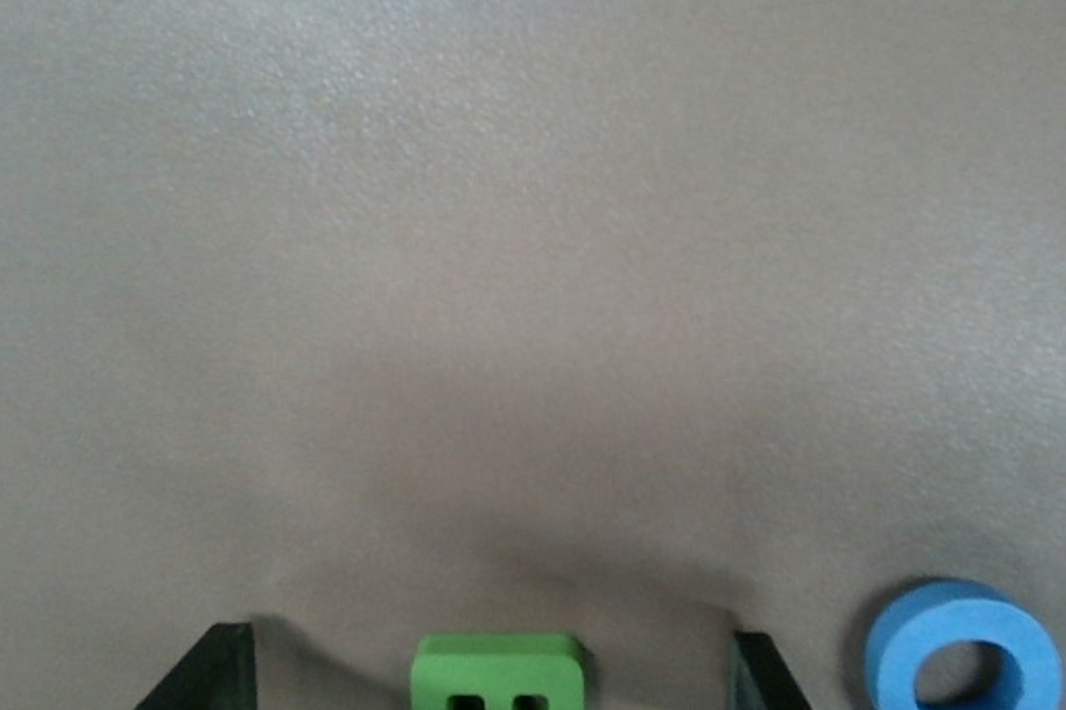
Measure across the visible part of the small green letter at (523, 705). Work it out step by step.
Physical size ≈ 3.1 cm
Endpoints: (413, 709), (585, 703)
Size in pixels = √((585 − 413)² + (709 − 703)²) = 172 px
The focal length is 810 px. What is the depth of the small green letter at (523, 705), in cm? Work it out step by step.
Distance = focal length × physical size / size in pixels = 810 × 3.1 / 172 = 14.6 cm
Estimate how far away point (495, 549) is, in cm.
14.7
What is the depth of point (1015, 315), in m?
0.138
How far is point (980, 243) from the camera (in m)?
0.137
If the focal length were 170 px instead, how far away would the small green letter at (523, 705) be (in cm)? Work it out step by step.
Distance = focal length × physical size / size in pixels = 170 × 3.1 / 172 = 3.1 cm
